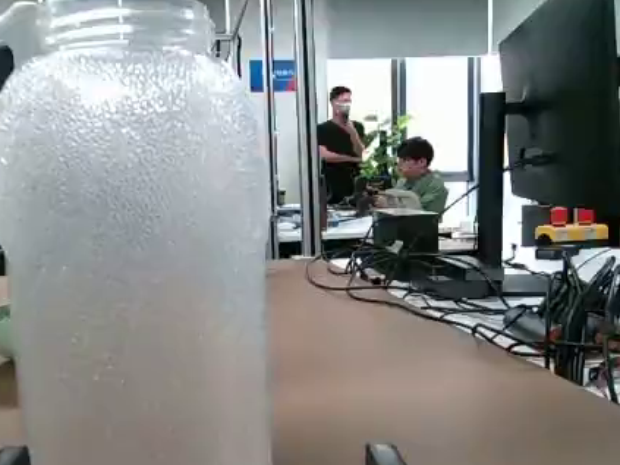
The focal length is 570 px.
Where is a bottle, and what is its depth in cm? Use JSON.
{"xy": [126, 173], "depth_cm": 15.0}
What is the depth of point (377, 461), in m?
0.129
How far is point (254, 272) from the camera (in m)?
0.173
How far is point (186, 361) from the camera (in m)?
0.160
